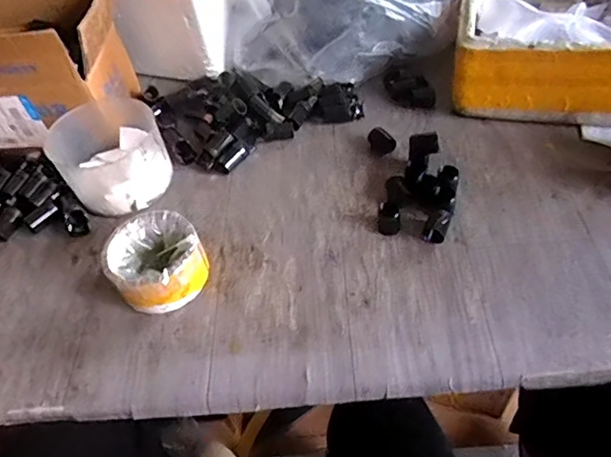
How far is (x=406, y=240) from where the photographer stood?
50.7 centimetres

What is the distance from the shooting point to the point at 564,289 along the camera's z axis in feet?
1.47

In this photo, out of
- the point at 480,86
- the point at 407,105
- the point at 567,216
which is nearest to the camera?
the point at 567,216

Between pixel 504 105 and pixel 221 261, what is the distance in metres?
0.37

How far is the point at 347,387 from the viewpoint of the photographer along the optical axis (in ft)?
1.38

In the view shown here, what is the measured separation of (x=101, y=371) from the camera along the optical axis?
457 mm

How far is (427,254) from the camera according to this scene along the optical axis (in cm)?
49.3

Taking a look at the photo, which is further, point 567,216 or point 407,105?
point 407,105

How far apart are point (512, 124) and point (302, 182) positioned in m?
0.26

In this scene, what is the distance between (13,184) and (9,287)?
13.6cm

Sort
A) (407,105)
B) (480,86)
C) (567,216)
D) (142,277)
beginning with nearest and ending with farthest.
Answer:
1. (142,277)
2. (567,216)
3. (480,86)
4. (407,105)

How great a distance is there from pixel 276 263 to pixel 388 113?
25.8 cm

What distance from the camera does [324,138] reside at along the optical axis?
618 mm

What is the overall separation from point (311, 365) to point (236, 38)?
45.4 cm

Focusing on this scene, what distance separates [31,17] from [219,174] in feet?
0.99

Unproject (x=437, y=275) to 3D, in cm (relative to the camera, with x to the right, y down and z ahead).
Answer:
(12.5, 4.4, 47.4)

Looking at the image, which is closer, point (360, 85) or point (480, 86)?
point (480, 86)

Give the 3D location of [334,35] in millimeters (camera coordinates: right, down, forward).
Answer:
(37, -239, 622)

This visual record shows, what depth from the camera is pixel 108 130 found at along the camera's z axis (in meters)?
0.61

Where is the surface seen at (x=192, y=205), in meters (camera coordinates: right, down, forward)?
(-0.126, -0.026, 0.575)

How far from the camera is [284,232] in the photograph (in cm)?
53.0

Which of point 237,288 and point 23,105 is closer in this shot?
point 237,288

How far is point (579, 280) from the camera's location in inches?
17.73
